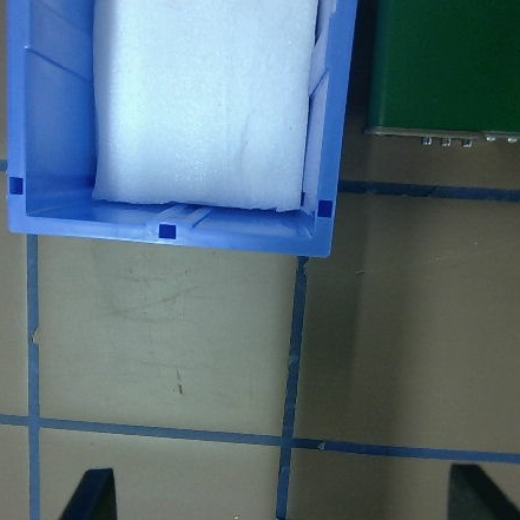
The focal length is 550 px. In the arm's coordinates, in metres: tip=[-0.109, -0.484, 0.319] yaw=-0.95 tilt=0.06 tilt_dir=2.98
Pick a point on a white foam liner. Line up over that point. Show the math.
White foam liner: at (203, 99)
Going straight down, the gripper lands at: (268, 292)
Gap right in the picture ≈ -0.048 m
Gap up in the picture ≈ 0.158 m
Picture right, in the arm's axes = (cos(yaw), sin(yaw)) = (cos(-0.95), sin(-0.95)) = (0.582, -0.813)
Picture up, in the arm's axes = (-sin(yaw), cos(yaw)) = (0.813, 0.582)
Move = gap right × picture right + gap up × picture up = -0.048 × (0.582, -0.813) + 0.158 × (0.813, 0.582) = (0.101, 0.131) m
Goal = tip + move = (-0.109, -0.484) + (0.101, 0.131) = (-0.008, -0.353) m
Distance to move = √(0.101² + 0.131²) = 0.165 m
Already lined up (within 0.02 m)? 0.165 ≥ 0.02, so no
